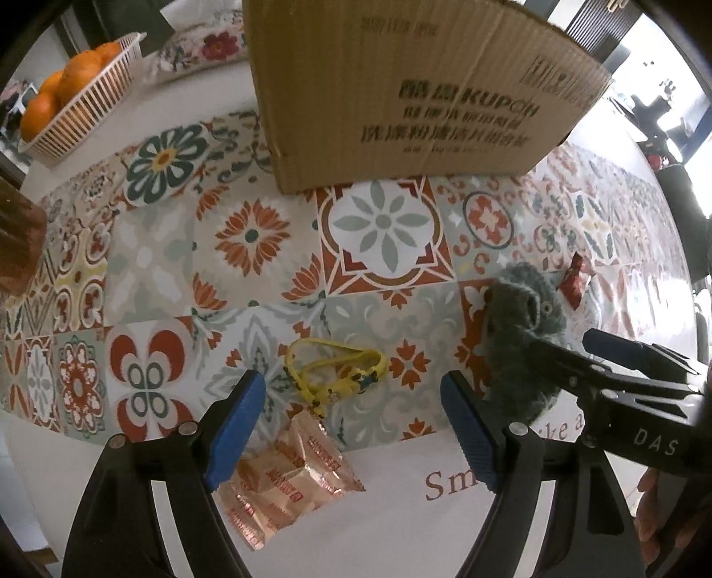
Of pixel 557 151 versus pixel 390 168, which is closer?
pixel 390 168

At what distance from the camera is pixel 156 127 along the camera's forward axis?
189 mm

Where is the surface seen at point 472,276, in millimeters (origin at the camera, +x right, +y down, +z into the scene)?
(88, -19, 188)

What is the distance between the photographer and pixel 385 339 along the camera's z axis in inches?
6.81

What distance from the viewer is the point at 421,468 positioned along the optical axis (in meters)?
0.158

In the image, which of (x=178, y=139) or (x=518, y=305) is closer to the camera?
(x=518, y=305)

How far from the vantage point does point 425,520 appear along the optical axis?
0.491 feet

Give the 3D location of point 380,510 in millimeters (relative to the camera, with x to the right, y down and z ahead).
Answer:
(19, 145, 149)

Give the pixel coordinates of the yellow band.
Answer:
[338, 374]

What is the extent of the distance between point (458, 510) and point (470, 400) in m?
0.144

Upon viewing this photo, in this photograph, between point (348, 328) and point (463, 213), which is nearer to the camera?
point (348, 328)

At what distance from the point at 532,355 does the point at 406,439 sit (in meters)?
0.095

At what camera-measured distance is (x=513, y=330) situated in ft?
0.480

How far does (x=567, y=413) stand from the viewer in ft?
0.577

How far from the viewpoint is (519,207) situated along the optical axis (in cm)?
20.7

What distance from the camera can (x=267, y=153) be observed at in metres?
0.191

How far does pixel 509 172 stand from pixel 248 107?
256 millimetres

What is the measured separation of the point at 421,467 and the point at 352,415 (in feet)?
0.205
